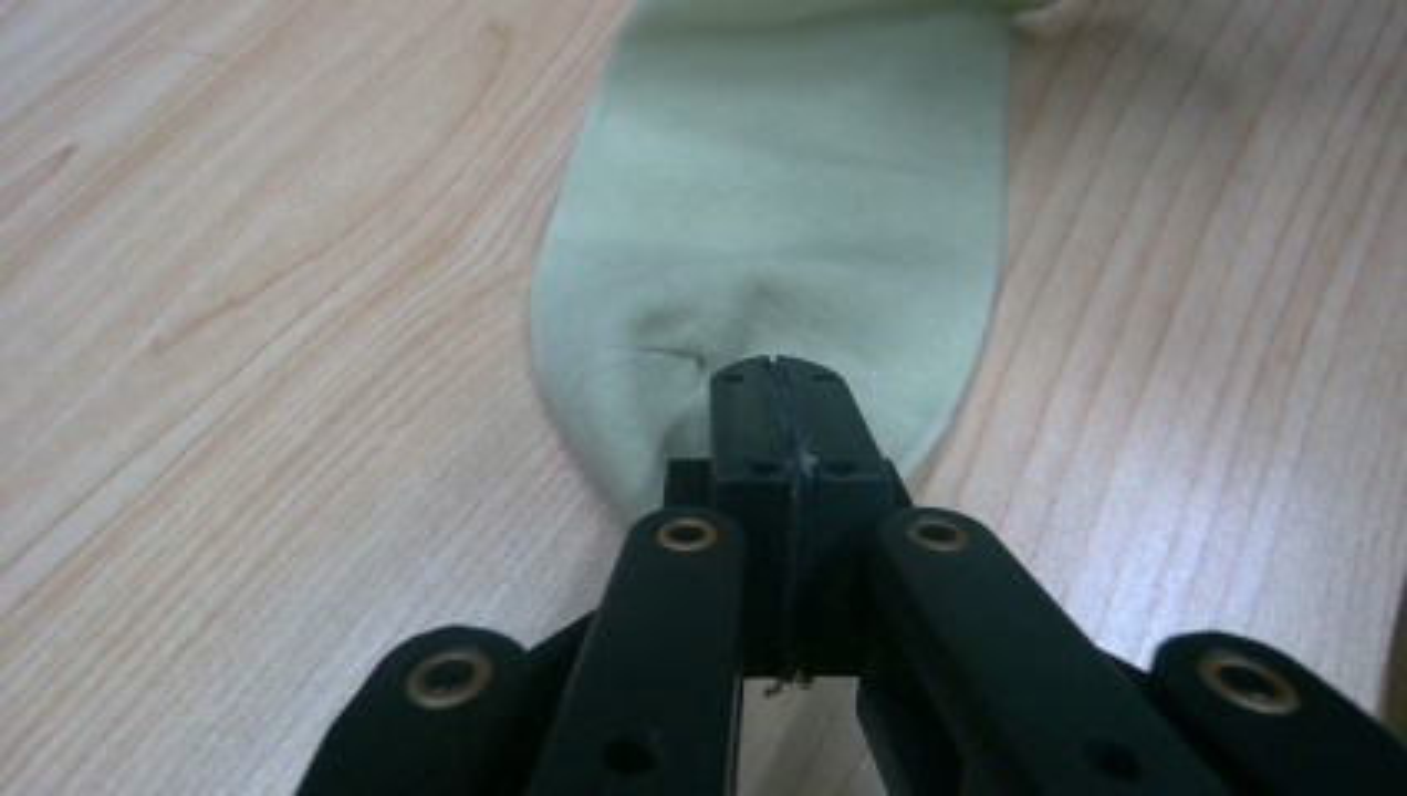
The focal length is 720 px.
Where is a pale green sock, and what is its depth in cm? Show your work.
Location: (778, 217)
Edge pixels: (540, 250), (998, 266)
Apparent span = sqrt((998 - 540)^2 + (266 - 250)^2) = 458 px
True span ≈ 7.9 cm
Distance from the camera = focal length * true span / apparent span = 720 * 7.9 / 458 = 12.4 cm
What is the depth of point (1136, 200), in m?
0.133
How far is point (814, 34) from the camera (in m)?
0.145
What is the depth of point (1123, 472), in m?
0.110
